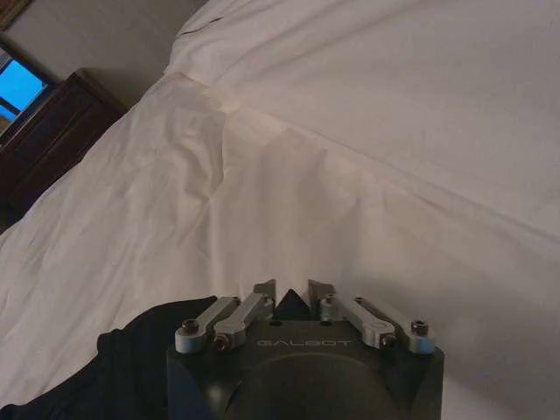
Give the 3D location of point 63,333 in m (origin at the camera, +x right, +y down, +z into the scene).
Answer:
(-0.298, 0.169, 0.477)

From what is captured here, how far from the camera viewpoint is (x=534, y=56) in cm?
14.8

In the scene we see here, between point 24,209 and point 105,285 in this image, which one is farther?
point 24,209

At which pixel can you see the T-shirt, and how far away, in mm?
[132,358], 315 mm

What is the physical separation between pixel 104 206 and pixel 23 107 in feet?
9.352

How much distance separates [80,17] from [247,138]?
3012mm

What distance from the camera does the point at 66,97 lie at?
97.81 inches

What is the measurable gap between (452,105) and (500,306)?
9.9 cm

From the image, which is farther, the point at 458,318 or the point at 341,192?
the point at 341,192

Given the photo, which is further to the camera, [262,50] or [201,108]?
[201,108]

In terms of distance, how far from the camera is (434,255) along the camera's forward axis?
0.195m

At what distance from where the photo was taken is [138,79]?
301.9 cm

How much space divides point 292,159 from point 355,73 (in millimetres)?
131

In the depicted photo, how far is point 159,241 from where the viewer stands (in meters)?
0.452

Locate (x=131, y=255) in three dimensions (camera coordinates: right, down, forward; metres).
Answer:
(-0.208, 0.062, 0.492)

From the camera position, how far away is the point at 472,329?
16.0 cm

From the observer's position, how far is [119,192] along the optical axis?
0.681 metres

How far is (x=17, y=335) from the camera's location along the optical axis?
0.554 meters
